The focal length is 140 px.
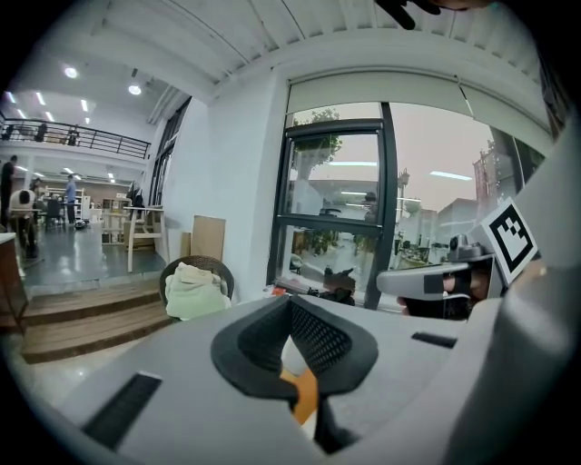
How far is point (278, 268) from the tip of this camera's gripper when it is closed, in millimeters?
1318

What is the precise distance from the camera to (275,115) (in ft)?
3.329

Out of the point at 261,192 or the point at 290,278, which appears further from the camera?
the point at 290,278

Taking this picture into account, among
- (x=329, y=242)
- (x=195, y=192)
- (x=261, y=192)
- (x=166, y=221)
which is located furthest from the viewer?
(x=166, y=221)

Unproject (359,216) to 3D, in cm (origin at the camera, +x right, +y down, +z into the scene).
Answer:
(52.5, -9.9, 95.9)

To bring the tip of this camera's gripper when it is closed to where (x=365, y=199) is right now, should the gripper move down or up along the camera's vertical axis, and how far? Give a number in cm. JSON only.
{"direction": "up", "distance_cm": 28.1}

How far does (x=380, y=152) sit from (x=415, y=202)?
442 mm

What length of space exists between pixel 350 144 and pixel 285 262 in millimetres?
1290

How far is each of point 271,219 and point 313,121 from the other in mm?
1005

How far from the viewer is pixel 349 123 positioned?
0.905 meters

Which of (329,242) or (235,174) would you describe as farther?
(329,242)

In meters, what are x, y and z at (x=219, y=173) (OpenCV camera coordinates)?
(-0.691, -0.564, 1.219)

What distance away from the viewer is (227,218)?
3.775ft

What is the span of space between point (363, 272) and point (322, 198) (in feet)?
2.453

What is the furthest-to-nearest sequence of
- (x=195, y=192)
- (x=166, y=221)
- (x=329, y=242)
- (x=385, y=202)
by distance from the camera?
(x=166, y=221) > (x=195, y=192) > (x=329, y=242) > (x=385, y=202)

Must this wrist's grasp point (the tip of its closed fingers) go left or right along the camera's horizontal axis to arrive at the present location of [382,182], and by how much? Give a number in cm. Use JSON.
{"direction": "right", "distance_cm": 65.6}

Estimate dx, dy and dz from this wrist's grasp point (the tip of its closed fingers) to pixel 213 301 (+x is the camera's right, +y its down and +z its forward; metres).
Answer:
(-0.472, 0.388, 0.620)

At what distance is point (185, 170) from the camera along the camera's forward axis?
163.4 centimetres

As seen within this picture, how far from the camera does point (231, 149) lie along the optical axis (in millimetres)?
1135

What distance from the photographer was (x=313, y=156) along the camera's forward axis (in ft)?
3.644

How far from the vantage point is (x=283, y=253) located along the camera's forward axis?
1433 mm

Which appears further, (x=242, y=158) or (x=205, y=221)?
(x=205, y=221)

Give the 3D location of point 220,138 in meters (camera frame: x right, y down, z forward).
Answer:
(-0.748, -0.996, 1.239)

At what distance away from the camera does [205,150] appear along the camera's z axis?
1.375m

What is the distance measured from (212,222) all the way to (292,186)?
84.7 cm

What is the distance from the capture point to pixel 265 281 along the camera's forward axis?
1.244 m

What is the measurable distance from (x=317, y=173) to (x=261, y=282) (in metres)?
1.088
